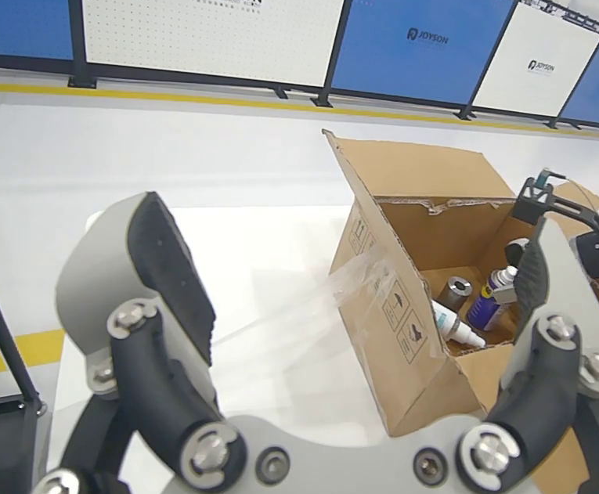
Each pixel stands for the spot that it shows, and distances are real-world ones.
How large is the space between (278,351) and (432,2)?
2.747m

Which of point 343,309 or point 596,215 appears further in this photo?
point 343,309

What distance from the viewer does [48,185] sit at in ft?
5.022

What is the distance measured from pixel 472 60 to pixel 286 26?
158.5 cm

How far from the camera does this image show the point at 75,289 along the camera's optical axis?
0.287 ft

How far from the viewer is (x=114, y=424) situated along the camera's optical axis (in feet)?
0.281

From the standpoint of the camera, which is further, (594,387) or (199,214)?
(199,214)

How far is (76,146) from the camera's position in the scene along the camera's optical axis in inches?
68.71

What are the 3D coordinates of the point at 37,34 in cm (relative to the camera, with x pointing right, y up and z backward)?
(-137.2, 109.6, -194.6)

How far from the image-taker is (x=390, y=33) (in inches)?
94.90

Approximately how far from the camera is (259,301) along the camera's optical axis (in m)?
0.532

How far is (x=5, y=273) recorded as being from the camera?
3.993 feet

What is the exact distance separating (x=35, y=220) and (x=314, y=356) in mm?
1321

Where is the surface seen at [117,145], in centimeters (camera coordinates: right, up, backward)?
(-85.5, 47.9, -181.5)

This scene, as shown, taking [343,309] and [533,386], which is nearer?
[533,386]

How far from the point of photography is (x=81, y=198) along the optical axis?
150.6cm

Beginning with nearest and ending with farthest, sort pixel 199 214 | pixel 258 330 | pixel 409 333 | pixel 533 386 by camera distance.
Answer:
pixel 533 386
pixel 409 333
pixel 258 330
pixel 199 214

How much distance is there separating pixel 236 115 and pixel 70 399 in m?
2.092

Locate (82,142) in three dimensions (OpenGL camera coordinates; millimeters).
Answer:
(-987, 475, -1770)

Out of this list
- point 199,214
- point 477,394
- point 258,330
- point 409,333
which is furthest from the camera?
point 199,214

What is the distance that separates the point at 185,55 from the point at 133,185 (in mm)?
1057

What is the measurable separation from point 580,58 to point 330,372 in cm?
408.3

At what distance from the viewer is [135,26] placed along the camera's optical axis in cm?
202.1
